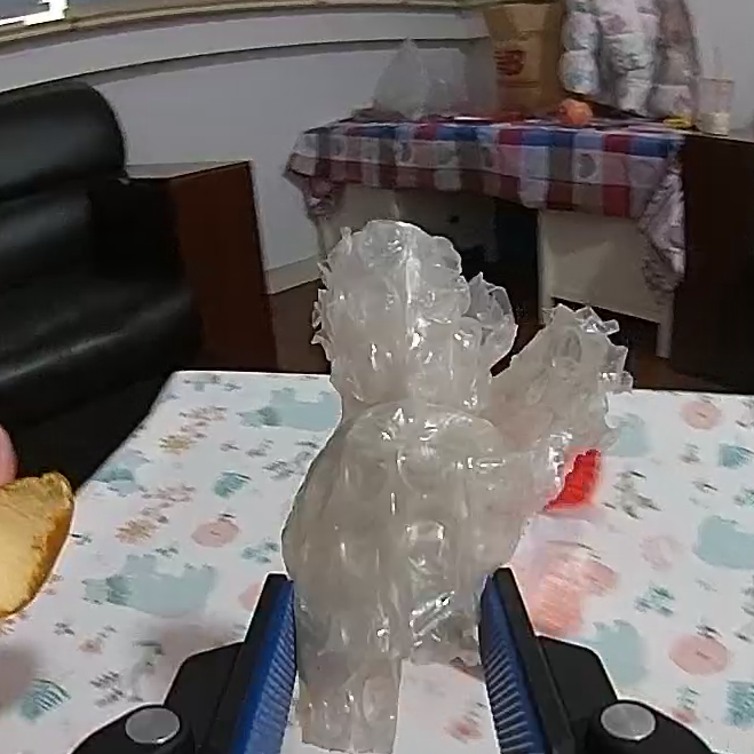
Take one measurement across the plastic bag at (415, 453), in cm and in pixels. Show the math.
Physical size ~ 9.0 cm
Edge pixels: (298, 694), (497, 287)
Size in pixels = sqrt((497 - 298)**2 + (694 - 287)**2) = 453 px
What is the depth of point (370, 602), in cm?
11.7
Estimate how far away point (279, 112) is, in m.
2.09
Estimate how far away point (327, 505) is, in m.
0.12
